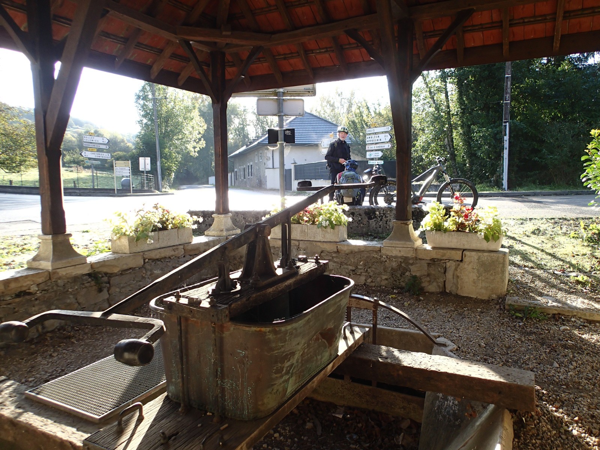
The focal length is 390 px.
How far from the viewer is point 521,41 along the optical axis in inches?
202

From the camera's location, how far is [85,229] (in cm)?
768

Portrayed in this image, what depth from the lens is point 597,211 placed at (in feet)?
29.0

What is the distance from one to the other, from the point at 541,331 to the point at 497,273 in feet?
3.16

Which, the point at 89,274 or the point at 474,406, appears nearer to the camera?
the point at 474,406

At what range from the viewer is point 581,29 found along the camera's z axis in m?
4.80

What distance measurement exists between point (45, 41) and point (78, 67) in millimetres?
566

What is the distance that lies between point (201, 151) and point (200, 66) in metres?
56.4

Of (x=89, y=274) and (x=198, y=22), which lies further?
(x=198, y=22)

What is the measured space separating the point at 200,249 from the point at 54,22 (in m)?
3.32

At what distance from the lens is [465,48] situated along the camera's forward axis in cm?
543

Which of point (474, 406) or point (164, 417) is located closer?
point (164, 417)

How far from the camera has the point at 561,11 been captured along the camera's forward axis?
4473mm

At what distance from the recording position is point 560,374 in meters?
2.83

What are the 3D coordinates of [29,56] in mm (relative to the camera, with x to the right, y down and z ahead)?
(-2824, -1759, 4020)

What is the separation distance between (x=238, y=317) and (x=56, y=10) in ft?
14.7

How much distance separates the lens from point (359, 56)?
5.89 meters

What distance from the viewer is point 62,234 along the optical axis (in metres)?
4.22

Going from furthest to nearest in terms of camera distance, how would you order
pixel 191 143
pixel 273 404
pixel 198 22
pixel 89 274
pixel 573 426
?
pixel 191 143
pixel 198 22
pixel 89 274
pixel 573 426
pixel 273 404

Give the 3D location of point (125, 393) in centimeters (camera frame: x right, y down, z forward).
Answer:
(-118, 114, 261)

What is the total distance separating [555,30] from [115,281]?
6.21 metres

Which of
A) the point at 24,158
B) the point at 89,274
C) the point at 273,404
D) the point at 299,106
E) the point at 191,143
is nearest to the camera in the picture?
the point at 273,404

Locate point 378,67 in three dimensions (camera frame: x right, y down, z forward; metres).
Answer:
(1.20, -2.39, 5.85)
